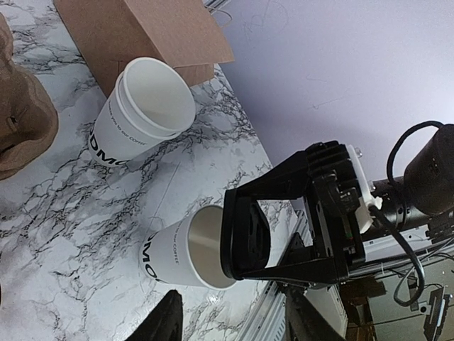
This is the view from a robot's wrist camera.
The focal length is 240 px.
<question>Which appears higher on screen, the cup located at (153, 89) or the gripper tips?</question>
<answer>The cup located at (153, 89).</answer>
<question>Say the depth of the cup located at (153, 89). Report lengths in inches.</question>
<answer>Roughly 9.6in.</answer>
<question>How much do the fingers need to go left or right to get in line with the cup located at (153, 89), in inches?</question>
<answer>Left: 3.5in.</answer>
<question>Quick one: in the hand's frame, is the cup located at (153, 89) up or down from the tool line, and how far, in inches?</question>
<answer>Up: 2.8in.</answer>
